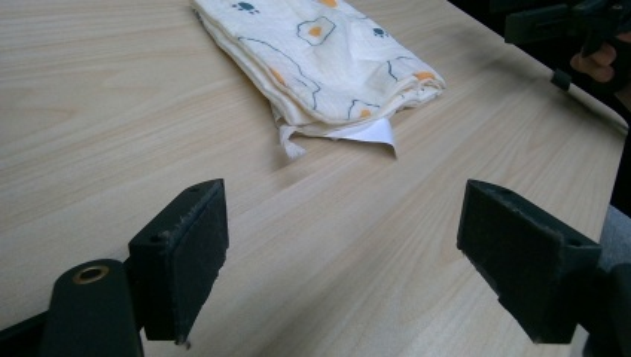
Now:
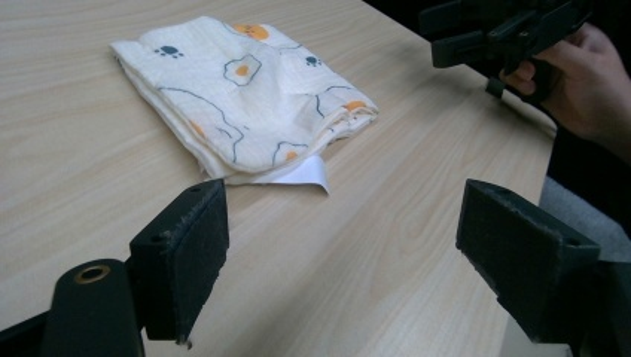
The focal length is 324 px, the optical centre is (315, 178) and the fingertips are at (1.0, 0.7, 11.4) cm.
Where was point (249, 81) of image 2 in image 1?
[322, 41]
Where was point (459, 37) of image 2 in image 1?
[539, 11]
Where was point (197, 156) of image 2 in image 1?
[275, 103]
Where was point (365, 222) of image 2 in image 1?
[433, 188]
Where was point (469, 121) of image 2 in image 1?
[535, 107]
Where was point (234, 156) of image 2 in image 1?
[314, 104]
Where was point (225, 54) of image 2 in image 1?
[298, 15]
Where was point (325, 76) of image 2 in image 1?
[392, 47]
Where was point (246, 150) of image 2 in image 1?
[324, 101]
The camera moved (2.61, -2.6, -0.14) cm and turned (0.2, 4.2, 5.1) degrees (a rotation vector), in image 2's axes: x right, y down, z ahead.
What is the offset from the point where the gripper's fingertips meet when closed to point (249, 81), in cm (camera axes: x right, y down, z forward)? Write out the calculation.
Same point in image 1: (322, 41)
Lens distortion: small
With the camera's turn undone = (322, 41) rotated by (-0.2, -4.2, -5.1) degrees = (286, 43)
Disparity in y = 43 - 81 = -38 px
Pixels from centre = 43 - 178 = -135 px
Depth = (focal length × move down - pixels from centre × move ahead) / disparity = (324 × (-2.6) - (-135) × (-0.14)) / (-38) = (-842.4 - 18.9) / (-38) = -861.3 / (-38) = 22.7 cm
Right of the camera = (x - centre x) × depth / focal length = (249 - 315) × 22.7 / 324 = -4.6 cm
Down from the camera = (y - centre y) × depth / focal length = (81 - 178) × 22.7 / 324 = -6.8 cm
From the fingertips = (right, down, depth) - fingertips = (-4.6, -6.8, 22.7) - (1.0, 0.7, 11.4) = (-5.6, -7.5, 11.3) cm
Is that point where the fingertips would close? no
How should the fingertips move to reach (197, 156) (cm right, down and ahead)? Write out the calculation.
Same point in image 1: (275, 103)
Lens distortion: small
With the camera's turn undone = (275, 103) rotated by (-0.2, -4.2, -5.1) degrees = (244, 108)
Disparity in y = 108 - 156 = -48 px
Pixels from centre = 108 - 178 = -70 px
Depth = (focal length × move down - pixels from centre × move ahead) / disparity = (324 × (-2.6) - (-70) × (-0.14)) / (-48) = (-842.4 - 9.8) / (-48) = -852.2 / (-48) = 17.8 cm
Right of the camera = (x - centre x) × depth / focal length = (197 - 315) × 17.8 / 324 = -6.5 cm
Down from the camera = (y - centre y) × depth / focal length = (156 - 178) × 17.8 / 324 = -1.2 cm
From the fingertips = (right, down, depth) - fingertips = (-6.5, -1.2, 17.8) - (1.0, 0.7, 11.4) = (-7.5, -1.9, 6.4) cm
Is that point where the fingertips would close? no
